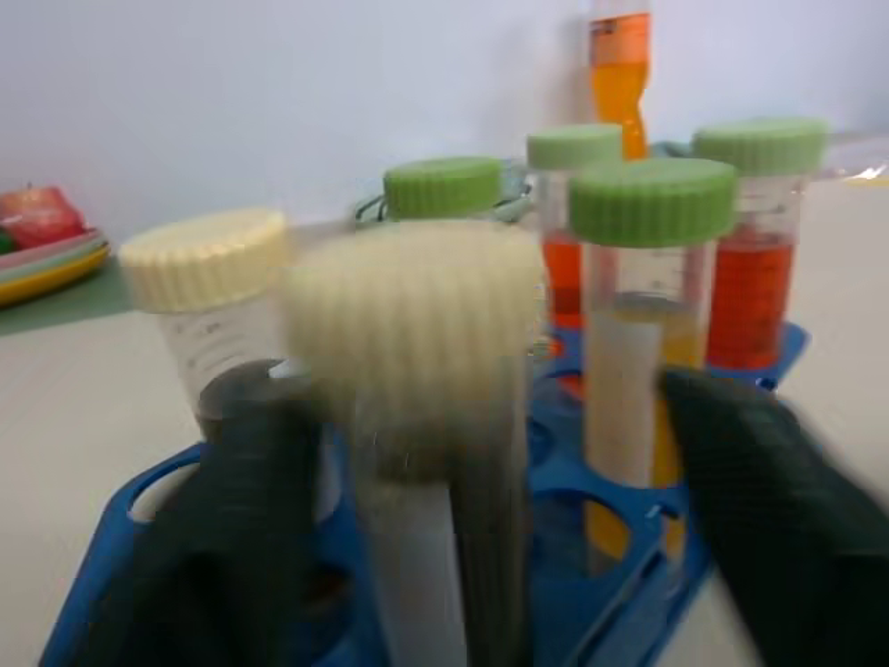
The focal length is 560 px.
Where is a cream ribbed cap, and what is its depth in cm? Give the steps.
Pixel: (217, 260)
Edges: (126, 282), (286, 242)
Apparent span = sqrt((286 - 126)**2 + (282 - 242)**2) = 165 px
True span ~ 3.2 cm
Depth = focal length * true span / apparent span = 560 * 3.2 / 165 = 10.9 cm
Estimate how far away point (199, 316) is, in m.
0.11
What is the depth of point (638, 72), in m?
0.57
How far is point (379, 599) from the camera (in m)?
0.09
